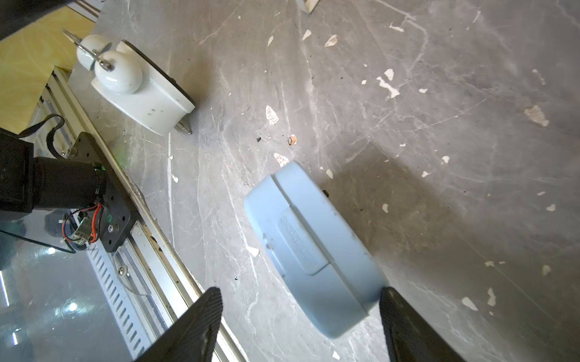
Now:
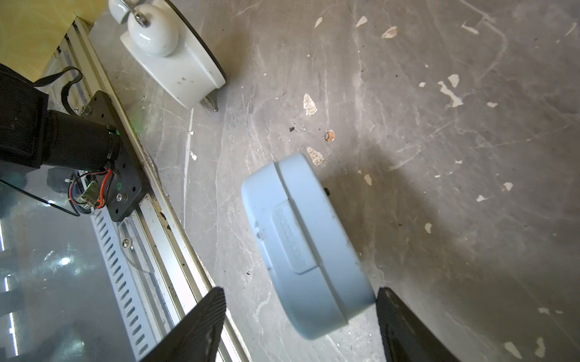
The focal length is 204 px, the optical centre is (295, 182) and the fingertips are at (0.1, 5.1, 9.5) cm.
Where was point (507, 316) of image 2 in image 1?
[461, 274]
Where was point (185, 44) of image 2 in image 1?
[150, 79]
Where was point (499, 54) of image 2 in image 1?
[423, 46]
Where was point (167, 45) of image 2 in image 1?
[132, 83]
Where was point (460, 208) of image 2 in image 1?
[409, 186]
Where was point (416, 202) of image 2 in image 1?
[372, 187]
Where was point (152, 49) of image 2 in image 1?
[120, 88]
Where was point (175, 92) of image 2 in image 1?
[147, 123]
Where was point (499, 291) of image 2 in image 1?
[451, 253]
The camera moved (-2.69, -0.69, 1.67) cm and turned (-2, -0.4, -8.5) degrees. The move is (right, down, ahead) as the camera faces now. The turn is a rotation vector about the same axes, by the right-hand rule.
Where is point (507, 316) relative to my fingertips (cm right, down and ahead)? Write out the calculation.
In image 1: (461, 274)
Lens distortion: small
With the camera's turn undone = (461, 274) rotated by (2, 0.4, 8.5) degrees = (446, 289)
Parallax in x = 446 - 507 = -61 px
Pixels from centre = 446 - 295 = 151 px
Depth = (focal length · move right - pixels from centre · move ahead) / parallax = (204 · (-2.69) - 151 · 1.67) / (-61) = (-548.76 - 252.17) / (-61) = -800.93 / (-61) = 13.1 cm
Right of the camera ≈ 13.7 cm
Down from the camera ≈ 8.1 cm
Offset = (right, down, depth) - fingertips = (13.7, 8.1, 13.1) - (0.1, 5.1, 9.5) = (13.6, 3.0, 3.6) cm
Between the fingers? no
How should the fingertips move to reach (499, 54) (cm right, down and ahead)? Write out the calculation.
In image 1: (423, 46)
Lens distortion: small
With the camera's turn undone = (423, 46) rotated by (2, 0.4, 8.5) degrees = (448, 56)
Parallax in x = 448 - 499 = -51 px
Pixels from centre = 448 - 295 = 153 px
Depth = (focal length · move right - pixels from centre · move ahead) / parallax = (204 · (-2.69) - 153 · 1.67) / (-51) = (-548.76 - 255.51) / (-51) = -804.27 / (-51) = 15.8 cm
Right of the camera ≈ 15.8 cm
Down from the camera ≈ -9.3 cm
Offset = (right, down, depth) - fingertips = (15.8, -9.3, 15.8) - (0.1, 5.1, 9.5) = (15.7, -14.4, 6.3) cm
Between the fingers? no
